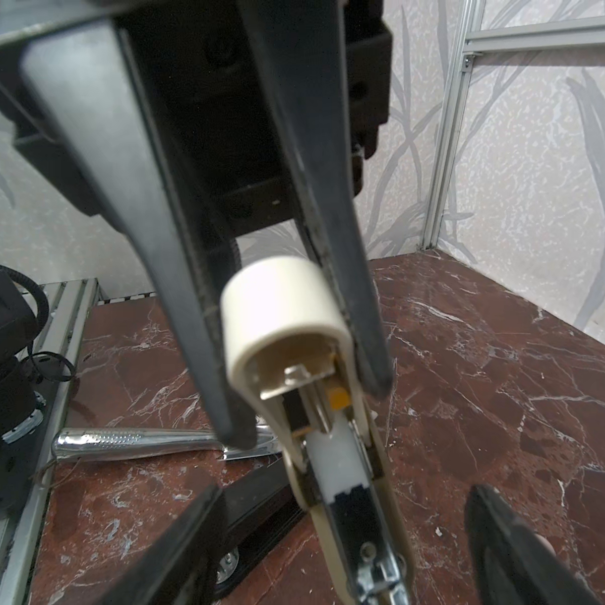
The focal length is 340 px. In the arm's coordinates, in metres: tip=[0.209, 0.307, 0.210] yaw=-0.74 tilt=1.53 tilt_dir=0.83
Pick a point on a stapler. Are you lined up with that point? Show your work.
Stapler: at (279, 314)
Spot straight below the gripper: (338, 499)
Gap right in the picture ~ -0.013 m
Gap up in the picture ~ -0.011 m, after correcting for the viewing angle (in raw pixels, the point is above the landing spot)
Picture right, in the arm's axes = (cos(yaw), sin(yaw)) = (cos(-0.74), sin(-0.74)) = (0.738, -0.674)
Picture up, in the arm's axes = (-sin(yaw), cos(yaw)) = (0.674, 0.738)
Move = gap right * picture right + gap up * picture up = -0.013 * (0.738, -0.674) + (-0.011) * (0.674, 0.738) = (-0.017, 0.001) m
Target = tip + move = (0.209, 0.307) + (-0.017, 0.001) = (0.192, 0.308) m
Length of the move = sqrt((-0.017)**2 + 0.001**2) = 0.017 m
Lined up (within 0.02 m)? 0.017 < 0.02, so yes
